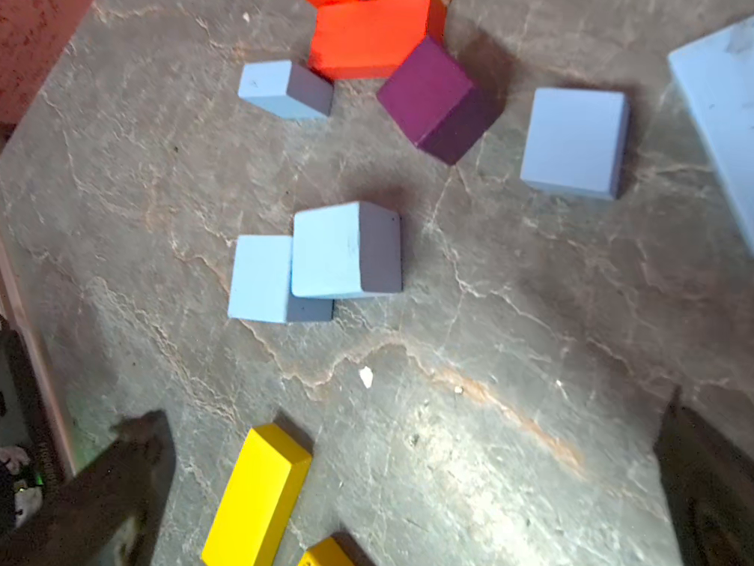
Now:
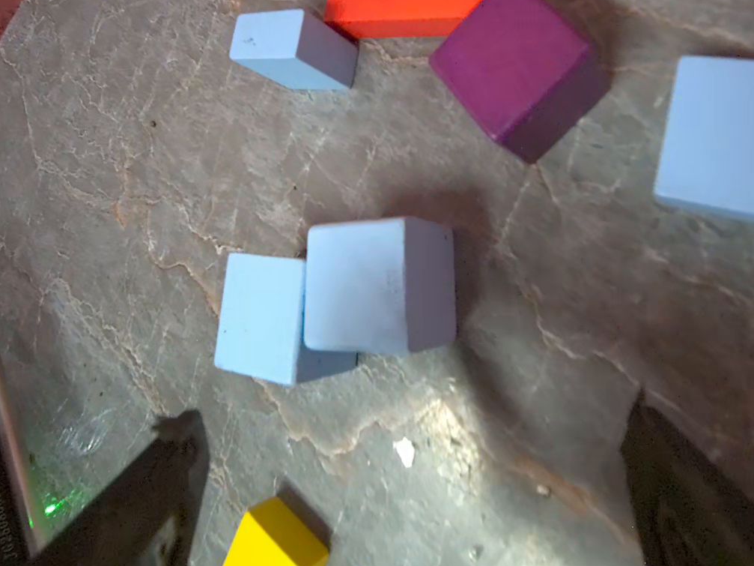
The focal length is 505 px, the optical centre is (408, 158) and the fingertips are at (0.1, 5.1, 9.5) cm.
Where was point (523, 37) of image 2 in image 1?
[434, 78]
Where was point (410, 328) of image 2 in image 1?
[363, 275]
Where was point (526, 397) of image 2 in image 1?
[447, 327]
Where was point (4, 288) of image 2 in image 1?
[49, 289]
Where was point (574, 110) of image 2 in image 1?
[479, 126]
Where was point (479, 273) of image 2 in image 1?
[417, 244]
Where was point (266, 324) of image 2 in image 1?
[264, 283]
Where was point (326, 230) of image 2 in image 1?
[306, 213]
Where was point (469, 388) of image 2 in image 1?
[410, 326]
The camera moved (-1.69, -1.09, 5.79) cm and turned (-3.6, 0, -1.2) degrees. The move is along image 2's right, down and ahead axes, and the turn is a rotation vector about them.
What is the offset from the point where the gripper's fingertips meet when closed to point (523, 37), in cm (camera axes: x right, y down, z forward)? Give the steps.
In image 1: (434, 78)
Lens distortion: small
Corrected for the turn = (434, 78) rotated by (3.6, 0, 1.2) degrees = (436, 46)
Disparity in x = 436 - 523 = -87 px
Pixels from centre = 436 - 408 = 28 px
Depth = (focal length × move right - pixels from centre × move ahead) / disparity = (505 × (-1.69) - 28 × 5.79) / (-87) = (-853.45 - 162.12) / (-87) = -1015.57 / (-87) = 11.7 cm
Right of the camera ≈ 2.7 cm
Down from the camera ≈ -2.6 cm
Offset = (right, down, depth) - fingertips = (2.7, -2.6, 11.7) - (0.1, 5.1, 9.5) = (2.6, -7.7, 2.2) cm
If I closed now, would that point be between the fingertips? no
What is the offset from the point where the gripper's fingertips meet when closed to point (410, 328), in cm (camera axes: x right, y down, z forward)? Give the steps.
In image 1: (363, 275)
Lens distortion: small
Corrected for the turn = (363, 275) rotated by (3.6, 0, 1.2) degrees = (361, 241)
Disparity in y = 241 - 328 = -87 px
Pixels from centre = 241 - 158 = 83 px
Depth = (focal length × move down - pixels from centre × move ahead) / disparity = (505 × (-1.09) - 83 × 5.79) / (-87) = (-550.45 - 480.57) / (-87) = -1031.02 / (-87) = 11.9 cm
Right of the camera ≈ 0.0 cm
Down from the camera ≈ 3.7 cm
Offset = (right, down, depth) - fingertips = (0.0, 3.7, 11.9) - (0.1, 5.1, 9.5) = (-0.1, -1.4, 2.4) cm
If I closed now, would that point be between the fingertips? no
